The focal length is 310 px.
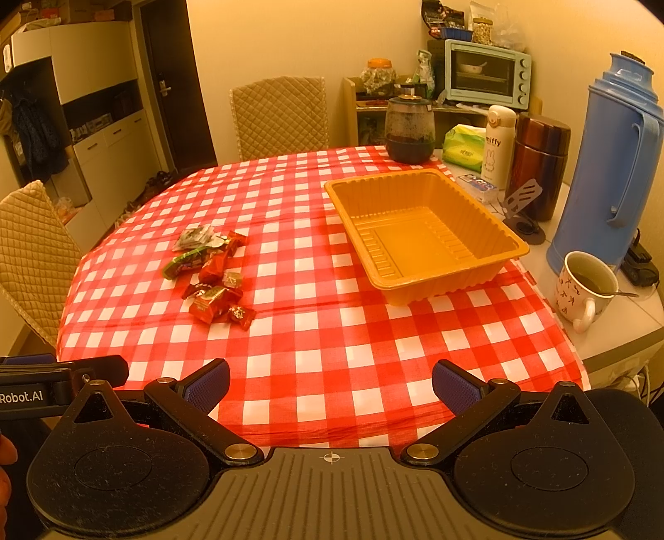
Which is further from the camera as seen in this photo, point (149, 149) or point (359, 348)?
point (149, 149)

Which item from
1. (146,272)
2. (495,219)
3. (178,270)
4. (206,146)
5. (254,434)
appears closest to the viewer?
(254,434)

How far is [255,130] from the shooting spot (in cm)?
125.3

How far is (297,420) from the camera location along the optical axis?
0.908 feet

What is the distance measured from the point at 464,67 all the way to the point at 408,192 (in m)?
1.040

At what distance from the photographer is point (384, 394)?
11.44 inches

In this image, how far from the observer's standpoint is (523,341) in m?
0.313

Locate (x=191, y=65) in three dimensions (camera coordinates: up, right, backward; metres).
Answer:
(2.219, -1.396, -2.295)

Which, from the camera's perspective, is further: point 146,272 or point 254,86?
point 254,86

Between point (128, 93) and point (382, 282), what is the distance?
3.369 m

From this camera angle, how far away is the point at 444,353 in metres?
0.317

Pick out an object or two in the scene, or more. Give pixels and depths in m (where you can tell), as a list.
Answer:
- orange tray (428, 232): 0.485 m
- blue thermos (610, 157)
- mug (585, 286)

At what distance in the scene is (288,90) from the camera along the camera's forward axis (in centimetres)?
116.7

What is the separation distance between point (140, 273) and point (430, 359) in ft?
1.581

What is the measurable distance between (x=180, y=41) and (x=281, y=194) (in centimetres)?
304.9

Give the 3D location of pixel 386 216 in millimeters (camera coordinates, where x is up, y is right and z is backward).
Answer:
(123, 96, -526)

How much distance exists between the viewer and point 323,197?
23.61 inches

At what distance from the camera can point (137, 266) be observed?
49.3cm
